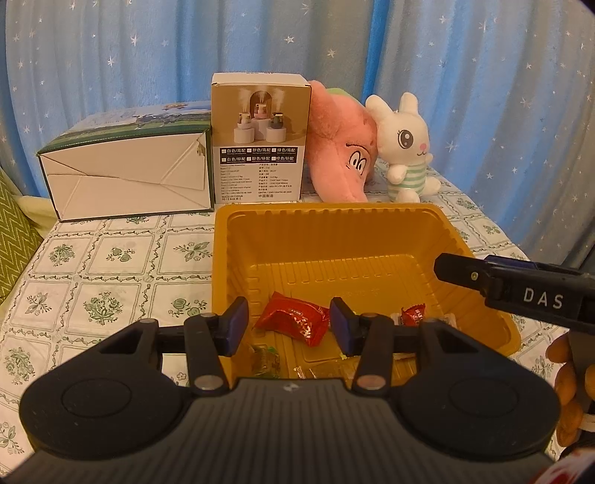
[INFO] shallower of the point at (304, 311) and the point at (449, 338): point at (449, 338)
[INFO] the point at (476, 158) camera range (centimetres): 67.1
[INFO] the point at (109, 101) depth (from camera) (centimetres): 57.7
[INFO] the point at (301, 268) distance from lens (centimetres): 31.6
[INFO] farther from lens, the point at (517, 219) or the point at (202, 361): point at (517, 219)
[INFO] the point at (301, 268) distance from the point at (202, 361) (centimetres): 25.0
